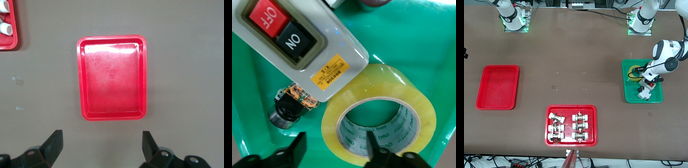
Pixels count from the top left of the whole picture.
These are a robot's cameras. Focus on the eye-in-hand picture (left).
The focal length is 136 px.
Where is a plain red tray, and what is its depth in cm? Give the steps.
Location: (81, 80)
Endpoints: (111, 36), (114, 120)
Size in the image = √((114 − 111)² + (120 − 36)²) = 84 px
Real size ≈ 33.3 cm
Depth = focal length × real size ÷ size in the image = 136 × 33.3 ÷ 84 = 53.9 cm
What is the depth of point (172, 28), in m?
0.527
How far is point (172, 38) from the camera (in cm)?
53.3
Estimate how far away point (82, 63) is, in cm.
53.2
